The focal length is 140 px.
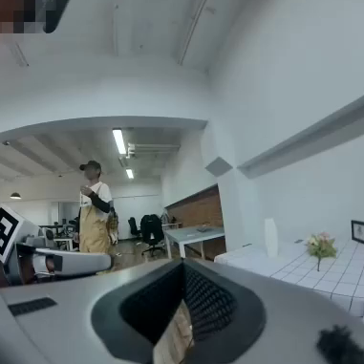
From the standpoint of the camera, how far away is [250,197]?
147.8 centimetres

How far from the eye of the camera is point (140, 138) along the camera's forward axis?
150.09 inches

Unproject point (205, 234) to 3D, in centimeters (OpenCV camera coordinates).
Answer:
(31.0, 71.3, 186.8)

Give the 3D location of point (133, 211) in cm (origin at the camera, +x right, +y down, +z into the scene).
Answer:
(-212.7, 128.5, 604.1)

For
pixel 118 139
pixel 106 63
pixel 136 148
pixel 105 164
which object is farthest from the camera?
pixel 105 164

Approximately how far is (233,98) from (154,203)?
17.979ft

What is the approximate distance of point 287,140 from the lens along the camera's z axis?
0.930 meters

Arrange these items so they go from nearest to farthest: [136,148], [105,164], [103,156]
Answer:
1. [136,148]
2. [103,156]
3. [105,164]

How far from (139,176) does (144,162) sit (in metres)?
1.342

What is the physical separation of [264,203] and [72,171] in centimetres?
716.9

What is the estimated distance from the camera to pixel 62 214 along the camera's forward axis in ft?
17.278

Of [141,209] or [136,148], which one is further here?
[141,209]

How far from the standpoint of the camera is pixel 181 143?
3573mm

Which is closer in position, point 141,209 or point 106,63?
point 106,63

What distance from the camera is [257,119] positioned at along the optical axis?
1.167 m

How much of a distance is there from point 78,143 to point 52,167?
2.731m

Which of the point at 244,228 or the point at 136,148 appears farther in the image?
the point at 136,148

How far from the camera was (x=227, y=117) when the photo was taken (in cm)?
159.5

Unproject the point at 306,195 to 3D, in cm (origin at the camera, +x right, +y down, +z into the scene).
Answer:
(95.6, 9.7, 90.0)

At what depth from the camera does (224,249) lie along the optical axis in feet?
7.137

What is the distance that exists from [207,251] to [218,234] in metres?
1.150

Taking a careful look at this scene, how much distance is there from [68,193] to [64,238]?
3527mm

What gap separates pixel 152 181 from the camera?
6464 mm
